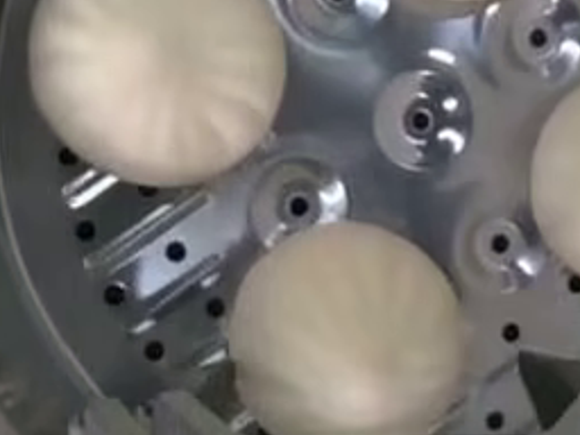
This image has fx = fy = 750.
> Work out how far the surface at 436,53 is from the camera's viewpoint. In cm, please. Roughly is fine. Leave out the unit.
25
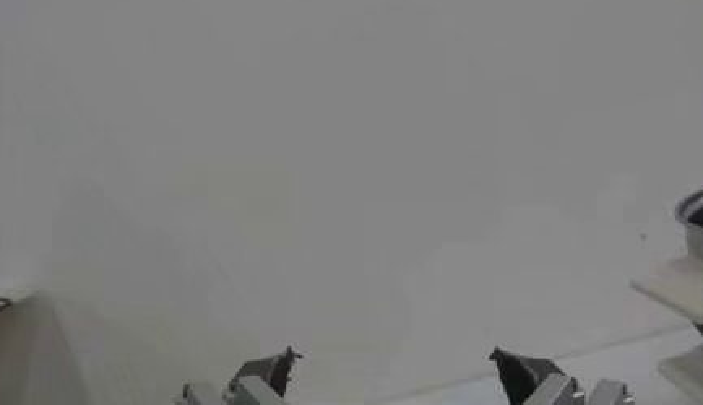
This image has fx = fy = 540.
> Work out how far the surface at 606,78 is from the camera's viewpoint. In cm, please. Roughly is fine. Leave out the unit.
65
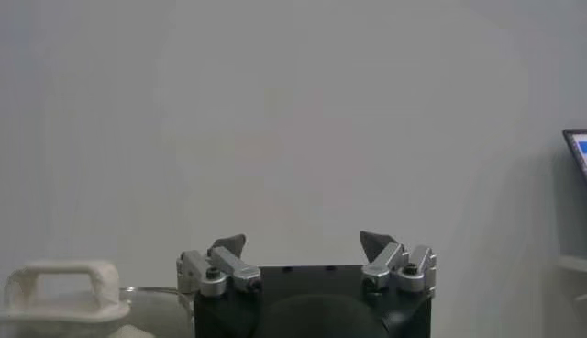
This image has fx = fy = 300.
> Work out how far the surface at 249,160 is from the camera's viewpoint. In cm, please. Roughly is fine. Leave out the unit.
66
